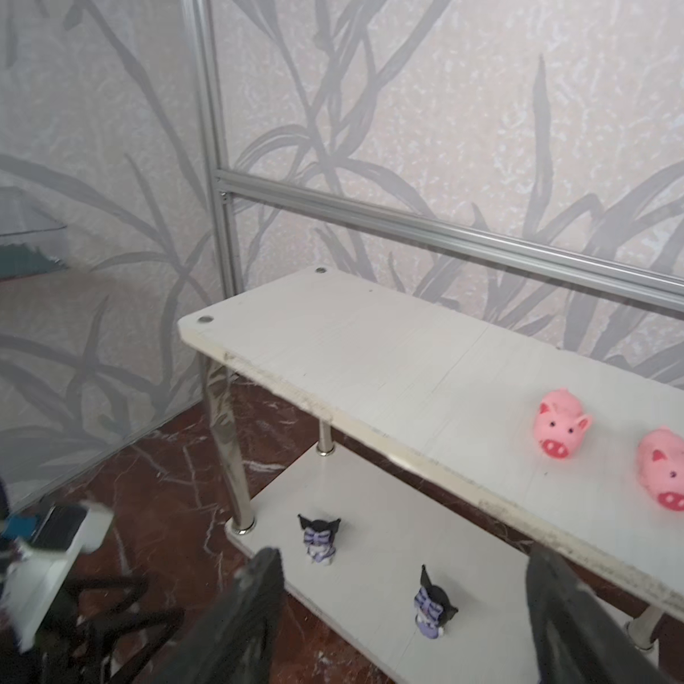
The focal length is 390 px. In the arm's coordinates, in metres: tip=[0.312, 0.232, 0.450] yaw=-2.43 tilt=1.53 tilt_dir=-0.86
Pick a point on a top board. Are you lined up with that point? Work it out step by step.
Top board: pixel (423, 381)
Where the gripper would land, going straight down: below the image
Error right in the image: about 0.028 m
Error up in the image: about 0.203 m
Image right, in the arm's axes = (cos(yaw), sin(yaw)) = (cos(-2.43), sin(-2.43)) = (-0.757, -0.653)
Image up, in the arm's axes = (-sin(yaw), cos(yaw)) = (0.653, -0.757)
Move = error right * image right + error up * image up = 0.028 * (-0.757, -0.653) + 0.203 * (0.653, -0.757) = (0.111, -0.172) m
New position = tip + move = (0.312, 0.232) + (0.111, -0.172) = (0.423, 0.060) m
Length of the move = sqrt(0.111^2 + (-0.172)^2) = 0.205 m
Lined up (within 0.02 m)? 0.205 >= 0.02, so no
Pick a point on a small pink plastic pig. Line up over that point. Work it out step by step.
Small pink plastic pig: pixel (560, 426)
Where the gripper would land, going straight down: below the image
Error right in the image: about 0.110 m
Error up in the image: about 0.134 m
Image right, in the arm's axes = (cos(yaw), sin(yaw)) = (cos(-2.43), sin(-2.43)) = (-0.757, -0.653)
Image up, in the arm's axes = (-sin(yaw), cos(yaw)) = (0.653, -0.757)
Move = error right * image right + error up * image up = 0.110 * (-0.757, -0.653) + 0.134 * (0.653, -0.757) = (0.004, -0.173) m
New position = tip + move = (0.312, 0.232) + (0.004, -0.173) = (0.316, 0.059) m
Length of the move = sqrt(0.004^2 + (-0.173)^2) = 0.173 m
Lined up before the move (within 0.02 m)? 0.173 >= 0.02, so no
